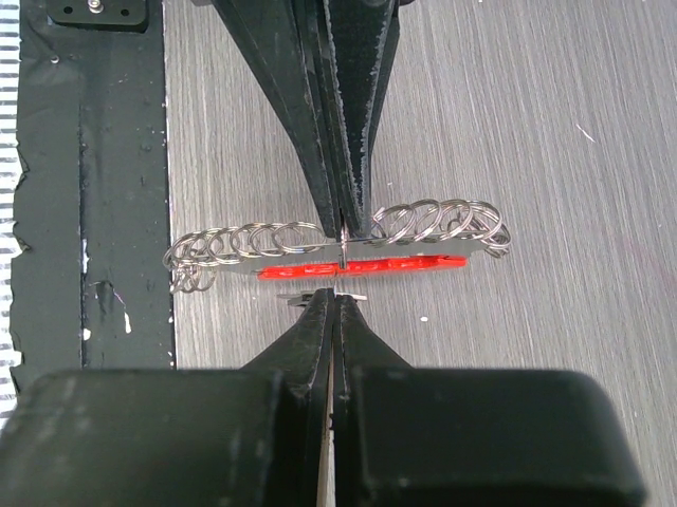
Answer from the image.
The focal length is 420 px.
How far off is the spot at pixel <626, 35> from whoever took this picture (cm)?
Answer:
I'd estimate 41.3 cm.
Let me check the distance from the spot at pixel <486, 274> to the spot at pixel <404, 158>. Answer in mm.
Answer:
Looks like 118 mm.
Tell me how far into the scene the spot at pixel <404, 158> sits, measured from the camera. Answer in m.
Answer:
The camera is 0.349 m from the spot at pixel <404, 158>.
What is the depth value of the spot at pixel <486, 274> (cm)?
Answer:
Roughly 34.6 cm.
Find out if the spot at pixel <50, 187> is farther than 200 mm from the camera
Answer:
Yes
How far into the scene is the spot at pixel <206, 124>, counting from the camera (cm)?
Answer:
It's roughly 32.3 cm from the lens.
